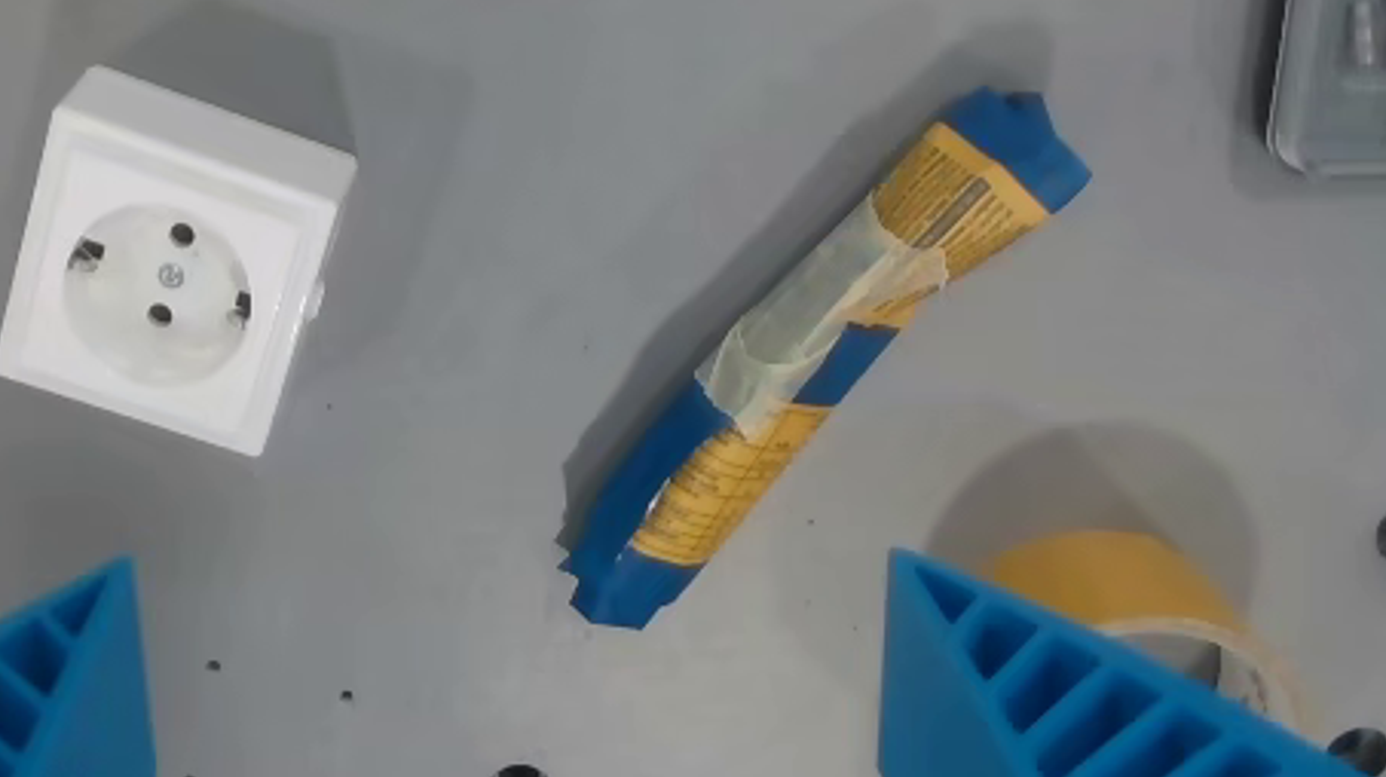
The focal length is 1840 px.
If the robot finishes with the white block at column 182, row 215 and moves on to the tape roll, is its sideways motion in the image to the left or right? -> right
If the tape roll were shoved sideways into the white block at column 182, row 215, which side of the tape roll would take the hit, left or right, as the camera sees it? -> left
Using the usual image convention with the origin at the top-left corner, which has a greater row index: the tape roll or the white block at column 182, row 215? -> the tape roll
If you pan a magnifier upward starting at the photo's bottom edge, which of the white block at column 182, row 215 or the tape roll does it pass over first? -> the tape roll
